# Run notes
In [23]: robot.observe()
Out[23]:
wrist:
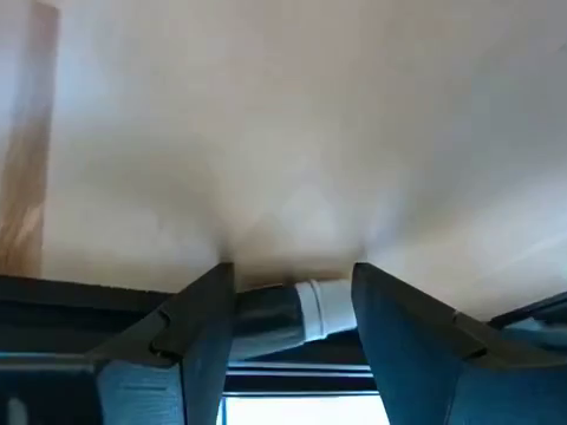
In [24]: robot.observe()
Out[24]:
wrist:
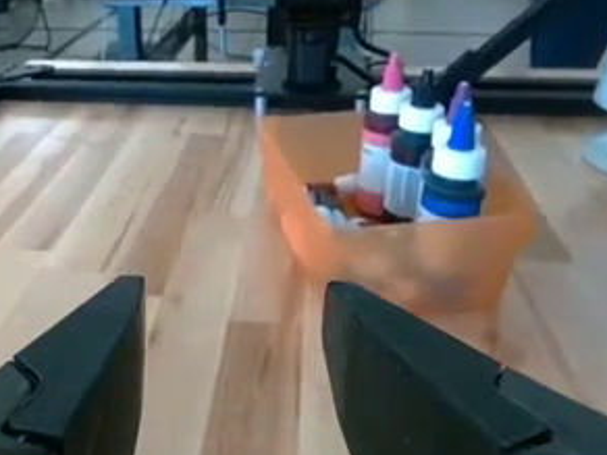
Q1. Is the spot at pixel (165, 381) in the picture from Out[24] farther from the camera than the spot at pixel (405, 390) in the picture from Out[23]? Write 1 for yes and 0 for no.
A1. 1

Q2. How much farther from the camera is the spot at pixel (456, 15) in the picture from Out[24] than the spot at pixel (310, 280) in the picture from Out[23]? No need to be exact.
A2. 3.56 meters.

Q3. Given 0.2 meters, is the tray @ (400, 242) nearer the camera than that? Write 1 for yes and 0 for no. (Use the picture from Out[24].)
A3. 0

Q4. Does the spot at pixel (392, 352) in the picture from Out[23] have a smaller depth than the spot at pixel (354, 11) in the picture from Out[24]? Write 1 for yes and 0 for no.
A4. 1

